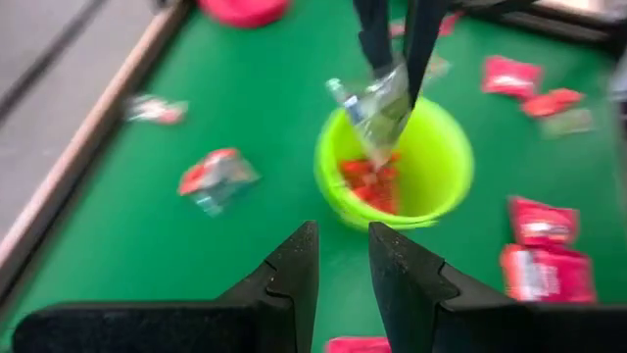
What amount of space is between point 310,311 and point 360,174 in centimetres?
32.7

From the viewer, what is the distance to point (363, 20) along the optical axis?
128 millimetres

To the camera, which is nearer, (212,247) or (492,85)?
(212,247)

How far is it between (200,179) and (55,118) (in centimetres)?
139.3

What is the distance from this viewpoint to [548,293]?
371 mm

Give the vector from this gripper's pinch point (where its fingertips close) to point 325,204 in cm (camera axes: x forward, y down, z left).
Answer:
(30.0, 1.3, -0.2)

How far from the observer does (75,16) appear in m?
1.595

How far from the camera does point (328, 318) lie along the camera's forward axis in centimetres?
35.6

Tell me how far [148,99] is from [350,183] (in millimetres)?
305

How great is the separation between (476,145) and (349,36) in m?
0.271

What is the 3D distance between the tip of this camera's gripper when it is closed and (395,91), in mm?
66

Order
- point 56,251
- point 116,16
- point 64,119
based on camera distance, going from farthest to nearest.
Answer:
point 116,16
point 64,119
point 56,251

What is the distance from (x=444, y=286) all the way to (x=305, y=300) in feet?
0.097

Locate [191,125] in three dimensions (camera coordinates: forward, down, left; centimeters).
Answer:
(43.9, -7.6, 17.3)

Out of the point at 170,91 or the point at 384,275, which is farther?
the point at 170,91

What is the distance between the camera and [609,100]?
528 millimetres

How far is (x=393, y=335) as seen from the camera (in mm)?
84

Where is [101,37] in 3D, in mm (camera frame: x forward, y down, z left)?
(1547, -699, 1060)

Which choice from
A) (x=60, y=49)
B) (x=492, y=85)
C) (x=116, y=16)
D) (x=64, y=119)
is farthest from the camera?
(x=116, y=16)

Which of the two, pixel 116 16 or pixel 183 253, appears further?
pixel 116 16

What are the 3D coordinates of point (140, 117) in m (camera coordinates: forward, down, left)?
(0.435, -0.086, 0.243)

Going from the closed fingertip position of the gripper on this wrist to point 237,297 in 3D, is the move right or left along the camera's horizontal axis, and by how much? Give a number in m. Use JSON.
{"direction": "left", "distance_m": 0.025}

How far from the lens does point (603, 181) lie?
0.460m

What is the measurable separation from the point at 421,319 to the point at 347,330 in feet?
1.045

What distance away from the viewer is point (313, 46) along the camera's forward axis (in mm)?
518

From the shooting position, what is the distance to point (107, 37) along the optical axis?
1.549 metres

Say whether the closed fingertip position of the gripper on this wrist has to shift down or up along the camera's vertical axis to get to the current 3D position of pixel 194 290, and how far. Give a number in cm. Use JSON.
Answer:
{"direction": "down", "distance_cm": 10.6}
